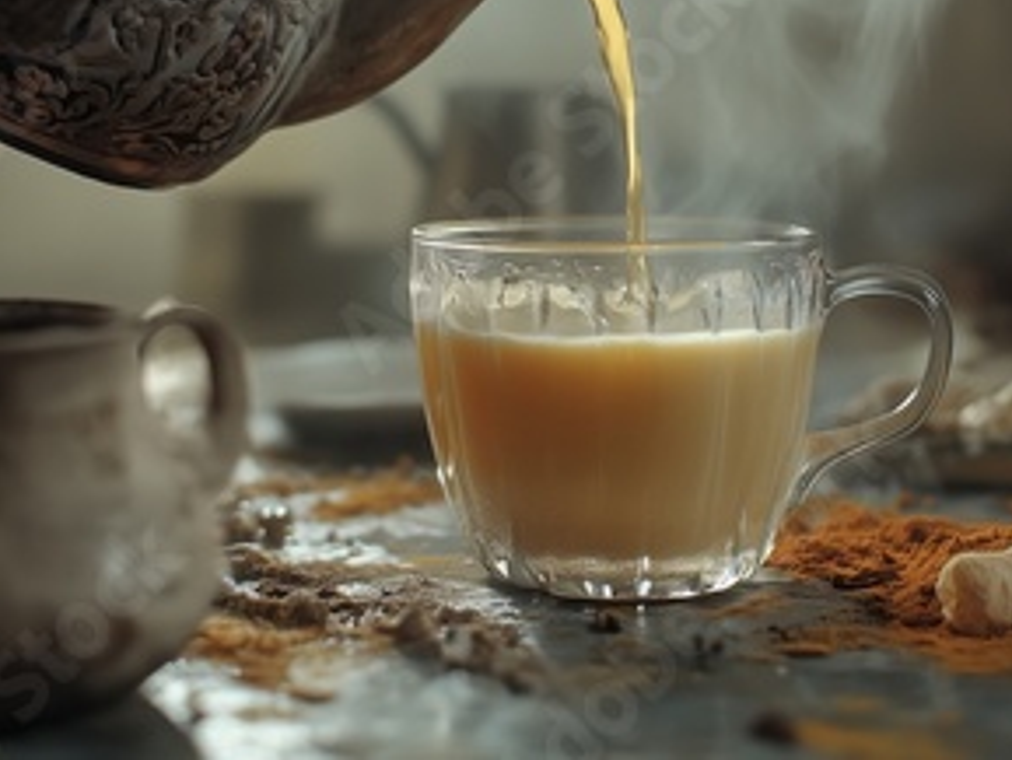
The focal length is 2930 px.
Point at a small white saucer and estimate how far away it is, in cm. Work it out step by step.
Location: (341, 387)
Edges: (253, 380), (418, 390)
Size in the image = sqrt((418 - 253)**2 + (390 - 380)**2) = 165 px
Actual size ~ 5.1 cm
Distance = focal length * actual size / size in the image = 2930 * 5.1 / 165 = 90.6 cm
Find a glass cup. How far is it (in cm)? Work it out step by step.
Location: (635, 394)
Edges: (432, 408), (943, 372)
Size in the image = sqrt((943 - 432)**2 + (408 - 372)**2) = 512 px
Actual size ~ 11.0 cm
Distance = focal length * actual size / size in the image = 2930 * 11.0 / 512 = 62.9 cm
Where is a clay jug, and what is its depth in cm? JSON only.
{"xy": [8, 509], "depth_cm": 52.0}
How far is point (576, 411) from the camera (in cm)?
61.8
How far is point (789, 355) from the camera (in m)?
0.637
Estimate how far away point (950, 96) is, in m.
0.983
